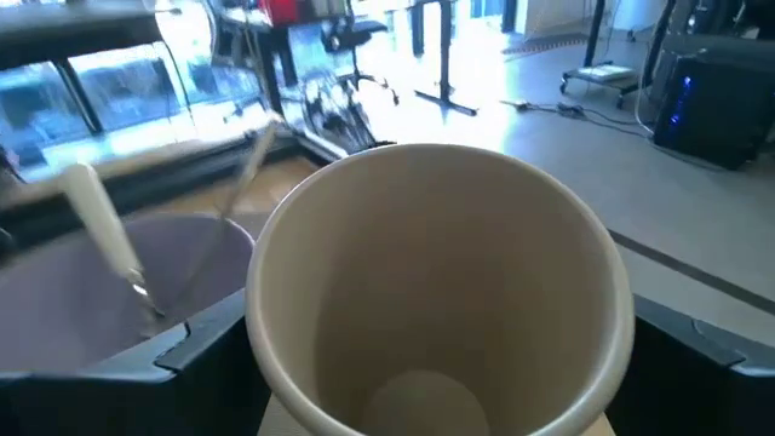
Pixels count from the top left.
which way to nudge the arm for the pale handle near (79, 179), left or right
left
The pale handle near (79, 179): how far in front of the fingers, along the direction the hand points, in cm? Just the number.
14.1
